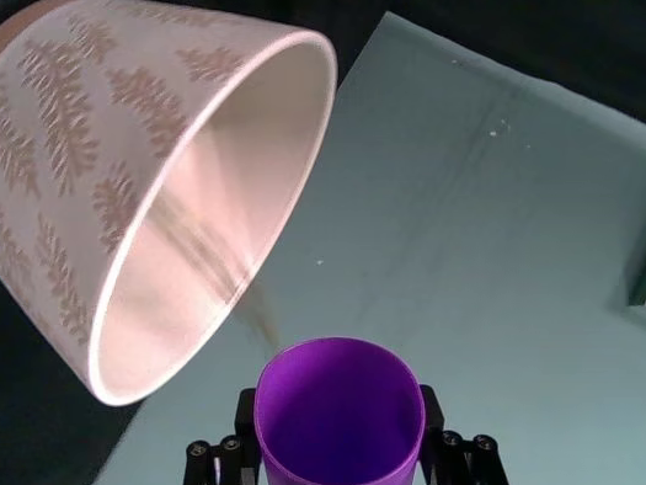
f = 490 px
> Is the separation between the surface at (347, 123) and the camera under 20in?
no
> Camera-to-bowl at (59, 166) range?
Roughly 4.5in.
> How far into the scene is the surface at (388, 75), counting from the camera?
Roughly 31.6in.
> Next: the surface at (139, 43) or the cup at (340, 417), which is closer to the camera?
The closer one is the surface at (139, 43).
> What's the depth of the surface at (481, 180) in this frame?
30.3in.
> How far is the surface at (468, 387) from me, looking through this camera?
Its depth is about 28.3in.
